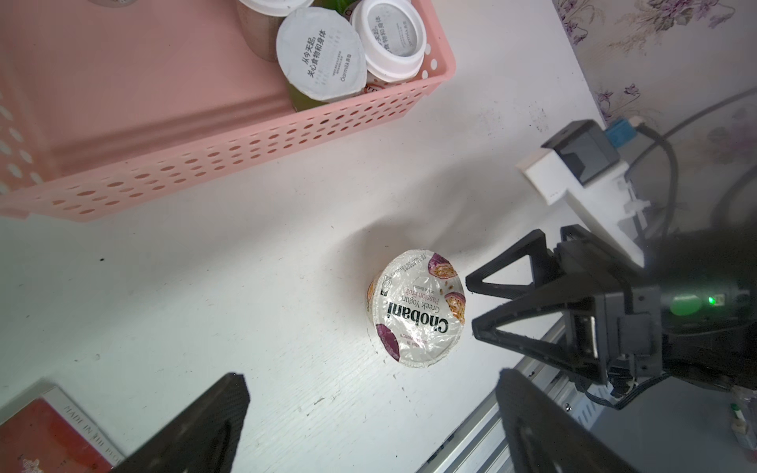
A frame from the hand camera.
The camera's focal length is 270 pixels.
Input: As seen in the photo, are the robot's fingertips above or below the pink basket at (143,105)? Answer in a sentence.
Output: In the photo, the robot's fingertips are below the pink basket at (143,105).
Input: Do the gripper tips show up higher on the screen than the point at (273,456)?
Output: Yes.
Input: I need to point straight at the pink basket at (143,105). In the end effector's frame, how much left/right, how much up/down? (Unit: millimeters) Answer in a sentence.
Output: The sideways and vertical offset from the gripper's axis to the pink basket at (143,105) is 193 millimeters left and 77 millimeters up.
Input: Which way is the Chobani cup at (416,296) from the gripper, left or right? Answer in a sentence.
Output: The Chobani cup at (416,296) is positioned to the gripper's right.
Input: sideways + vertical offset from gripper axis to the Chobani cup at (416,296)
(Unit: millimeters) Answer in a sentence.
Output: Aligning the claw with the Chobani cup at (416,296) in the tool frame takes 35 millimeters right and 56 millimeters down.
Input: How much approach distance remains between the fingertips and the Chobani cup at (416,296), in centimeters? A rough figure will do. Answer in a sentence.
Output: Along the tool axis, the Chobani cup at (416,296) sits beyond the tool tip by 11 centimeters.
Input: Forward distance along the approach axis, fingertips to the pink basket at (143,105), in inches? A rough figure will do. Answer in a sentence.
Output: The approach-axis offset between the TCP and the pink basket at (143,105) is 7 inches.
